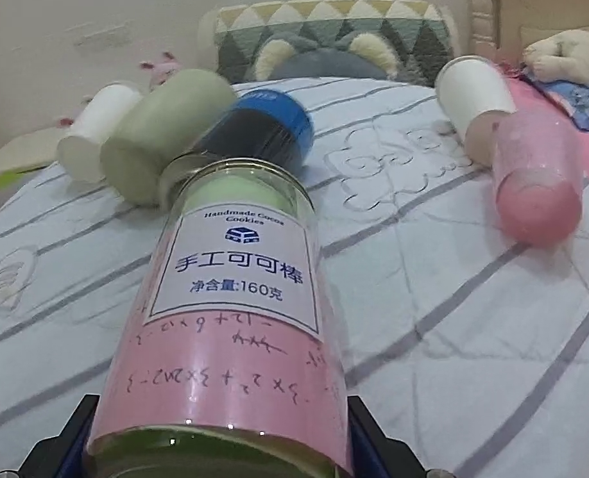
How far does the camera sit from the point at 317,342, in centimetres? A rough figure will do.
9 cm
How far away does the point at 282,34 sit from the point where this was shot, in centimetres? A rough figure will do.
96 cm
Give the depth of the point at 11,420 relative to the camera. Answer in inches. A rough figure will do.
5 in
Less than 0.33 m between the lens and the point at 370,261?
yes
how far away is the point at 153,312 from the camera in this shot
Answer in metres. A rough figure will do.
0.09 m
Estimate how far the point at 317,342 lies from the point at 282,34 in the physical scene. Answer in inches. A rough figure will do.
41 in
